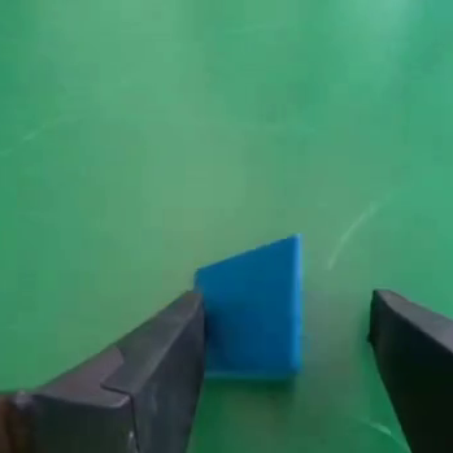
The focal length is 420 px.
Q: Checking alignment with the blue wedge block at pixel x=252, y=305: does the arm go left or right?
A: Left!
